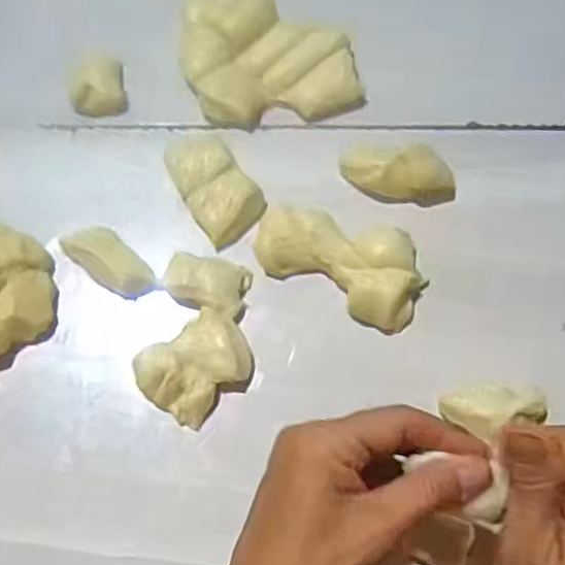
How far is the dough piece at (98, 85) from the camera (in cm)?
47.7
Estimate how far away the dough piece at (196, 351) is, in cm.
42.1
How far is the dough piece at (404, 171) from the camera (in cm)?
45.6
